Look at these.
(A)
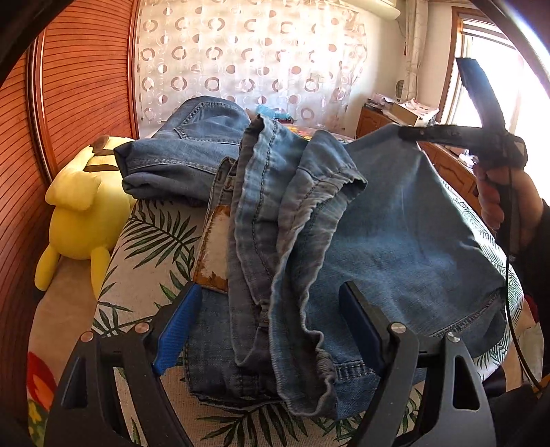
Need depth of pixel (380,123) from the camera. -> 62.7 inches.
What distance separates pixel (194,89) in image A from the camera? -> 56.9 inches from the camera.
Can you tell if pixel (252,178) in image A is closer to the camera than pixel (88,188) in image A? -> Yes
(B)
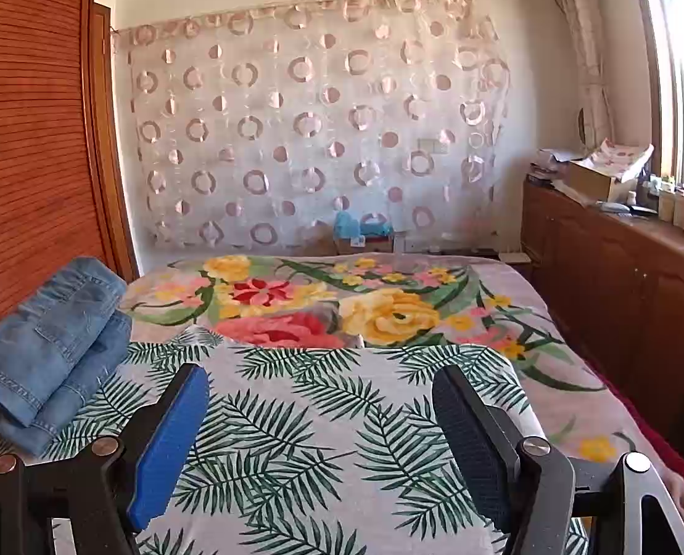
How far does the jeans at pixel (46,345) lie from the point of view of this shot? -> The jeans at pixel (46,345) sits about 12.6 inches away.
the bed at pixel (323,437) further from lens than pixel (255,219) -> No
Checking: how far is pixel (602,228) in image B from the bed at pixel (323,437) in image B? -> Approximately 58.7 inches.
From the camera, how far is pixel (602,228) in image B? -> It's 52.6 inches away.
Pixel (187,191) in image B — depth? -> Its depth is about 79.8 inches.
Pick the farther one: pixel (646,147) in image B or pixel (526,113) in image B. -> Farther: pixel (526,113) in image B
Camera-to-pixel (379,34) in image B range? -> Roughly 68.6 inches.
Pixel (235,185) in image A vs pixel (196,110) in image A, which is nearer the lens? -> Pixel (235,185) in image A, I think.
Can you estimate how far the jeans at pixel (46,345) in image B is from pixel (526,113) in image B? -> Close to 89.0 inches.
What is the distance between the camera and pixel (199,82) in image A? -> Looks like 55.3 inches.
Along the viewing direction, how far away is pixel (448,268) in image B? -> Its depth is about 56.1 inches.
